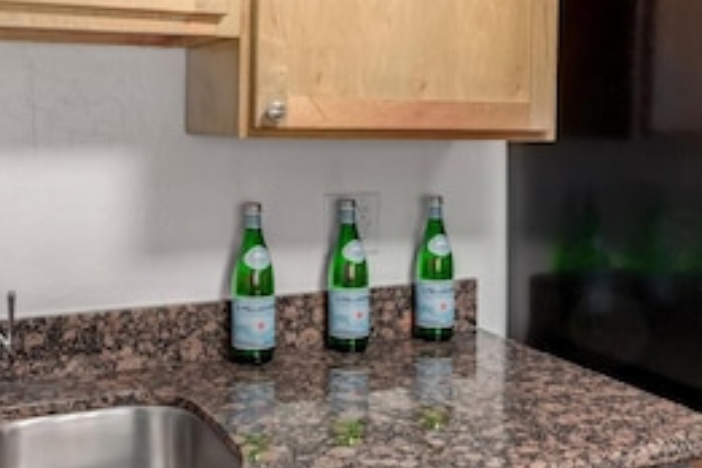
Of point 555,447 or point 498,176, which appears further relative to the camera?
point 498,176

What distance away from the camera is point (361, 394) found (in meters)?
1.47

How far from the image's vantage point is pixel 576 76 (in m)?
1.70

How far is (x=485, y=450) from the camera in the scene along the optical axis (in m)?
1.23

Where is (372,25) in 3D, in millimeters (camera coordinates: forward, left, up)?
(1387, -36, 353)

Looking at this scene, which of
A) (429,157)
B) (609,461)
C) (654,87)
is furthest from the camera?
(429,157)

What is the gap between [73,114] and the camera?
4.85 feet

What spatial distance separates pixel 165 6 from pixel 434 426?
750mm

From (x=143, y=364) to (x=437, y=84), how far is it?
74 cm

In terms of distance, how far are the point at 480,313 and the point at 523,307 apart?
0.09 m

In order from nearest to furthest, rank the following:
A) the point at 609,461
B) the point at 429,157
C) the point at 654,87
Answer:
the point at 609,461 < the point at 654,87 < the point at 429,157

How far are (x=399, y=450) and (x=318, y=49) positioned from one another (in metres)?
0.62

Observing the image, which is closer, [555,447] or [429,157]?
[555,447]

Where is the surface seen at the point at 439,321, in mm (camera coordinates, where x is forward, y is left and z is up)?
(1788, -181, -171)

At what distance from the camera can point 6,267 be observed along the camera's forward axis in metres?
1.47

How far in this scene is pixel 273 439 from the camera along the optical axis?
126cm

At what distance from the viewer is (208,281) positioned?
164 centimetres

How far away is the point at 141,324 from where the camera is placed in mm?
1572

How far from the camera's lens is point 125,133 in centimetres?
153

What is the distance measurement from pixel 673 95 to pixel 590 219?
1.04 ft

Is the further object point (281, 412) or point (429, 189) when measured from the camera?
point (429, 189)

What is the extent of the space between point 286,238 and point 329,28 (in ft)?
1.64

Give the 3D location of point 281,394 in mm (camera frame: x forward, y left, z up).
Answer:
(1459, 119, -260)
